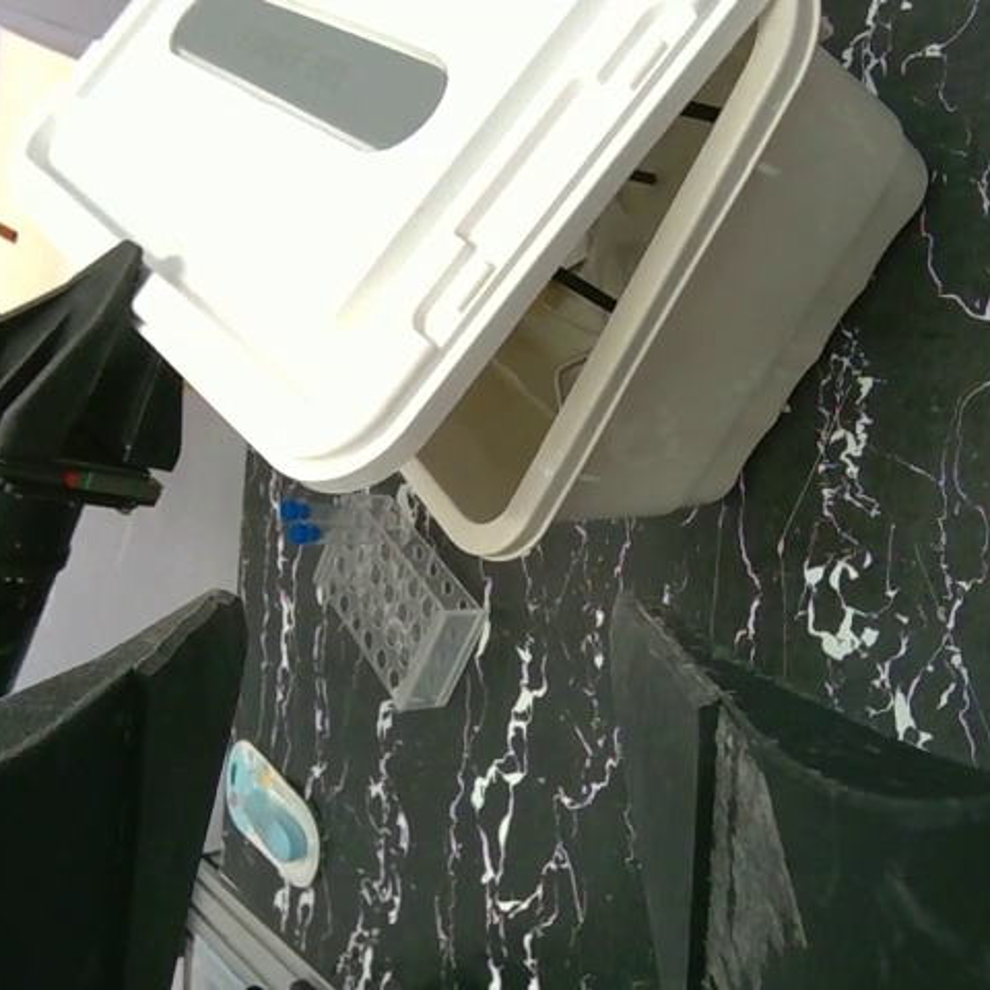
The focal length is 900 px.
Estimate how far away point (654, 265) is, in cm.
26.7
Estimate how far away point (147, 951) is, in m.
0.10
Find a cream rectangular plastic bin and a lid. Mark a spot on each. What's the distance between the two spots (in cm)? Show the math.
Cream rectangular plastic bin: pixel (799, 194), depth ≈ 28.2 cm
Lid: pixel (355, 159), depth ≈ 27.7 cm
Offset across the image ≈ 14.0 cm
Depth offset = 28.2 - 27.7 = 0.5 cm
Total distance = √(offset across the image² + depth offset²) = √(14.0² + 0.5²) = 14.0 cm
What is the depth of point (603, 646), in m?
0.47
